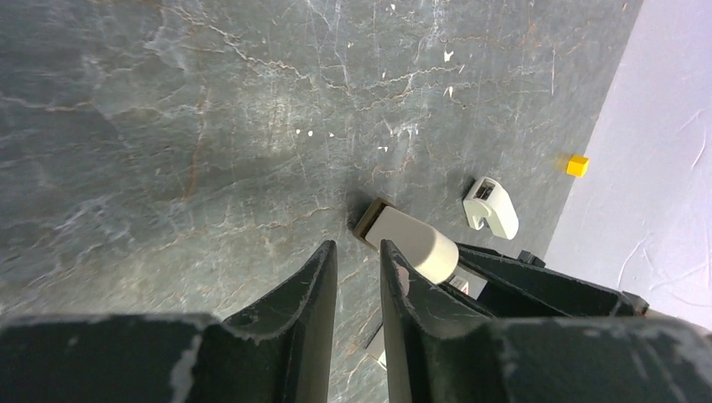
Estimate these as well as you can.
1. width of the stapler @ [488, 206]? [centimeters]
It's about 4.3 centimeters across.
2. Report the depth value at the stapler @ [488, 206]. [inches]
About 12.2 inches from the camera.
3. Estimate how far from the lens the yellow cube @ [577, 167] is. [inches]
The camera is 24.0 inches from the yellow cube @ [577, 167].
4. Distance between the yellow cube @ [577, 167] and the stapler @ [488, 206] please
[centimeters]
I get 40.0 centimeters.
